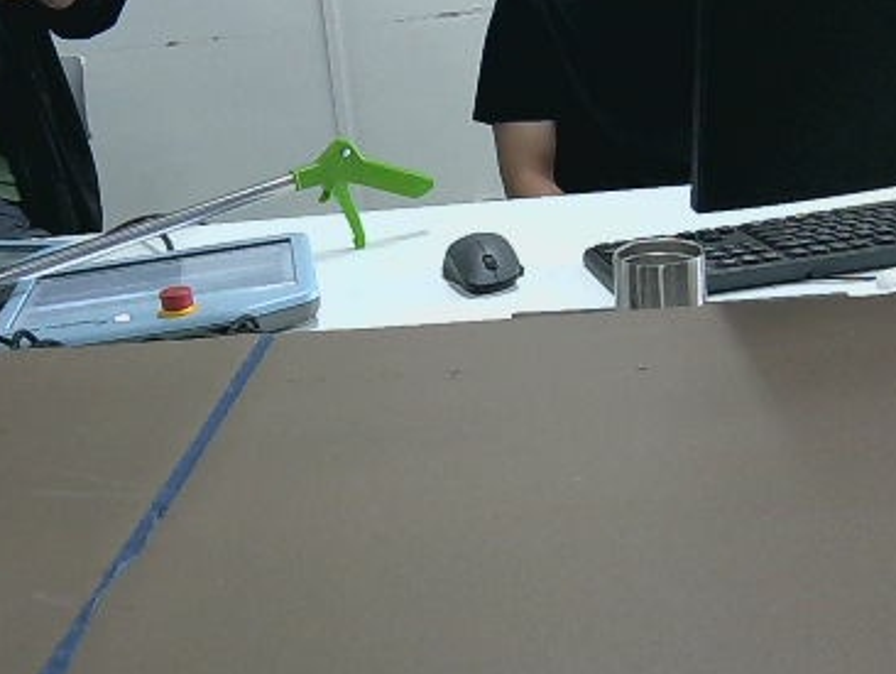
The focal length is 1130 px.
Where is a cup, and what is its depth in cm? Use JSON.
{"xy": [657, 270], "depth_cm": 70.5}
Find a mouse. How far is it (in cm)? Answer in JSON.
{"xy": [483, 263], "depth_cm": 105.9}
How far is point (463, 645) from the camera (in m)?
0.392
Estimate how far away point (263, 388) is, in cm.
62.8
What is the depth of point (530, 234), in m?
1.208
